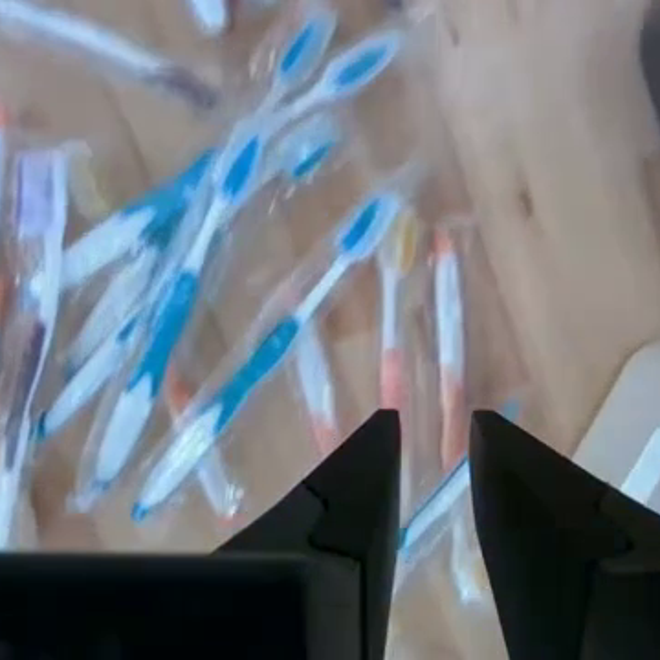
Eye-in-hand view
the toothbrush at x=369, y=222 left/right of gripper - Left.
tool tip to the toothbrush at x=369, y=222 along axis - 135 mm.
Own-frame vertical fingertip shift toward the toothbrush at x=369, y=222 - Up.
